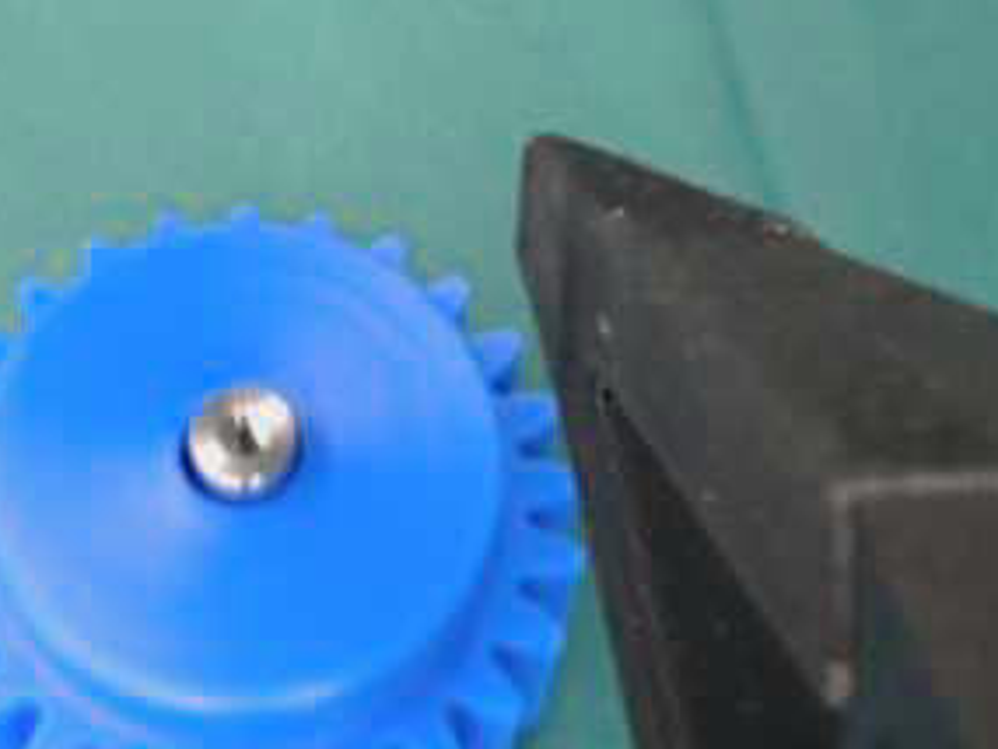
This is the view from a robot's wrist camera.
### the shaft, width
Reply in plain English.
Somewhere near 1.3 centimeters.

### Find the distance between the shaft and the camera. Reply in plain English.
Estimated at 25.1 centimeters.

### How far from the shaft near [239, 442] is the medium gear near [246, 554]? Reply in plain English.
I'd say 1.2 centimeters.

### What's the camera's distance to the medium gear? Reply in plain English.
I'd estimate 24.6 centimeters.

